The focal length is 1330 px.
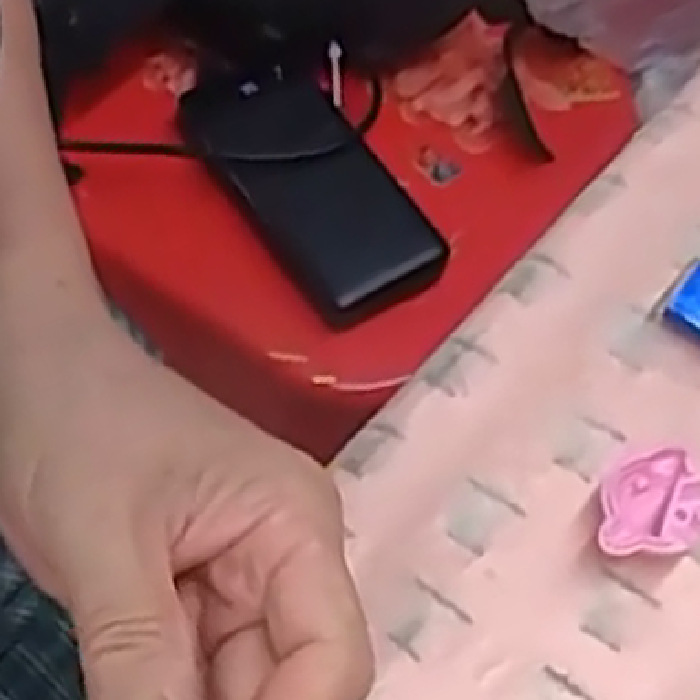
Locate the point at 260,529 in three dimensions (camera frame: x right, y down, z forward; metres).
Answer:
(-0.020, 0.039, 0.289)

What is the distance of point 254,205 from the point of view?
696 mm

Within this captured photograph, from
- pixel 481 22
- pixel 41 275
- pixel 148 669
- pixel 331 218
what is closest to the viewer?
pixel 148 669

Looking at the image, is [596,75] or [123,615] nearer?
[123,615]

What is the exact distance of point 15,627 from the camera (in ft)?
1.331

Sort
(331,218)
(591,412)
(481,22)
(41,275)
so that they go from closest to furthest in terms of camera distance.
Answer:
(41,275)
(591,412)
(331,218)
(481,22)

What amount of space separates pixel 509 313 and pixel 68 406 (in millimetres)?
153

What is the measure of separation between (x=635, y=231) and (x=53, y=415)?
20.3 centimetres

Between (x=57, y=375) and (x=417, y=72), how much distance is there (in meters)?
0.516

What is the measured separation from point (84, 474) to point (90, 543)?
0.052ft

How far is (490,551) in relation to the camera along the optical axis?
0.358 meters

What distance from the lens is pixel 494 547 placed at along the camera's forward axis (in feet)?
1.177

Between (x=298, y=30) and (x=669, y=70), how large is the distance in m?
0.217

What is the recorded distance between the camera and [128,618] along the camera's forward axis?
0.269m

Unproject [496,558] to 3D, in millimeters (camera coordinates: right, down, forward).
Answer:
(39, 56, 357)

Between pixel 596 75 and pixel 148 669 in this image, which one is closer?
pixel 148 669

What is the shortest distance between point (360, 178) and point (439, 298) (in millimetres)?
75

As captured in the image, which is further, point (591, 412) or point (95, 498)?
point (591, 412)

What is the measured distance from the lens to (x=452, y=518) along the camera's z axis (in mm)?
363

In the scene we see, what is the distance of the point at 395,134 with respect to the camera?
0.753m

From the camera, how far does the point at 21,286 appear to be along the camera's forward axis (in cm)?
32.1

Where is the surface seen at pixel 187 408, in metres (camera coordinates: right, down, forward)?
(-0.037, 0.013, 0.303)

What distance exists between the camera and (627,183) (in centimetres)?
42.8
